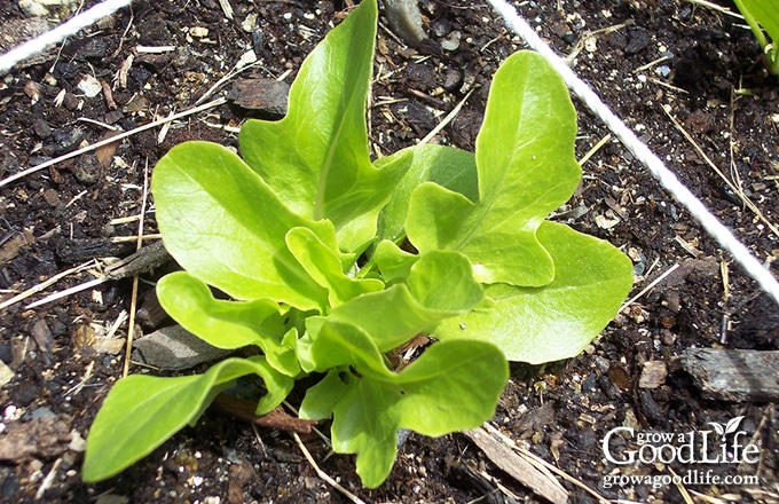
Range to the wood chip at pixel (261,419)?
34.5 centimetres
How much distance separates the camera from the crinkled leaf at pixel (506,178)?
34.7 centimetres
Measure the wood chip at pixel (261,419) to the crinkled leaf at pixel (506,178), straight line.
10.1 centimetres
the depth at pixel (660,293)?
38.7 centimetres
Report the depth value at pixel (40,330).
35.1 centimetres
